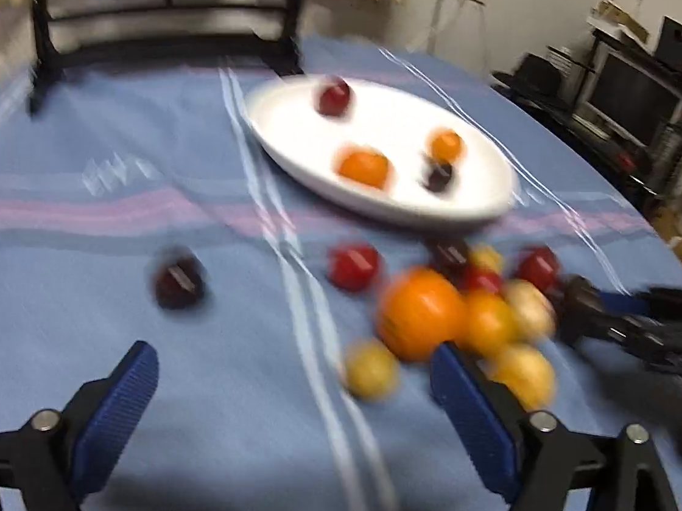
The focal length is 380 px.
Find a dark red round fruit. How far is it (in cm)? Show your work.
Pixel: (355, 264)
Opposite edges: (329, 268), (379, 268)
Apparent size = 379 - 329 = 50 px
Actual size: about 2.9 cm
Depth = focal length * actual size / apparent size = 380 * 2.9 / 50 = 22.0 cm
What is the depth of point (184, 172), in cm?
28.6
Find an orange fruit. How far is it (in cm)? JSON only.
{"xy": [420, 311], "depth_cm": 16.9}
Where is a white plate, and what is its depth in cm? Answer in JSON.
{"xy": [386, 119], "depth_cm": 40.4}
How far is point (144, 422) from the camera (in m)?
0.142
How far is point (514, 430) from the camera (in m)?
0.063
